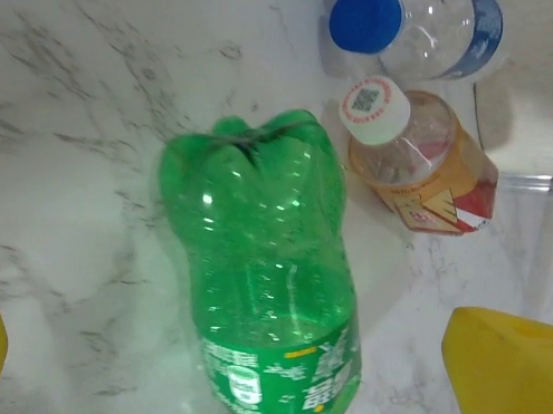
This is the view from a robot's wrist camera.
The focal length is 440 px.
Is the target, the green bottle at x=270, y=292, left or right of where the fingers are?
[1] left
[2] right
2
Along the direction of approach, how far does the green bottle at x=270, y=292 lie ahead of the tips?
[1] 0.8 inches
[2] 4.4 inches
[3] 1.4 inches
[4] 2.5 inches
3
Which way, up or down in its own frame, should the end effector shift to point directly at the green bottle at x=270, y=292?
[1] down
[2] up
1
